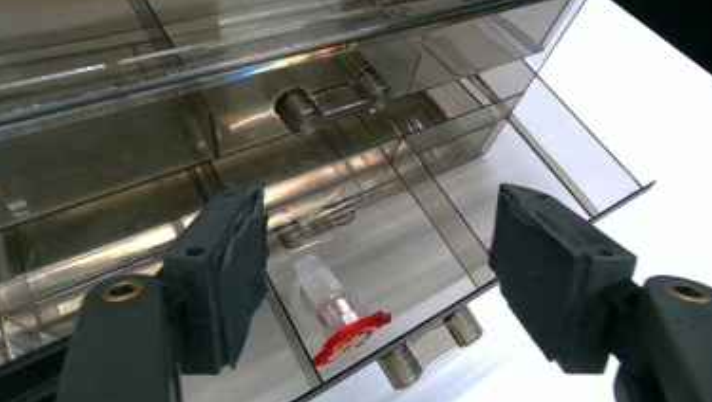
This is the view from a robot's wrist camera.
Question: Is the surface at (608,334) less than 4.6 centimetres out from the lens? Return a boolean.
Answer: False

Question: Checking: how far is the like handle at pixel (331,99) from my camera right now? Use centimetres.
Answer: 12.1 centimetres

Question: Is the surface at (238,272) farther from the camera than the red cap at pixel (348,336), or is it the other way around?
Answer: The red cap at pixel (348,336)

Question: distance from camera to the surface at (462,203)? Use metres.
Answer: 0.220 metres

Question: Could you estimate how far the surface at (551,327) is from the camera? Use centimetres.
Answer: 8.1 centimetres

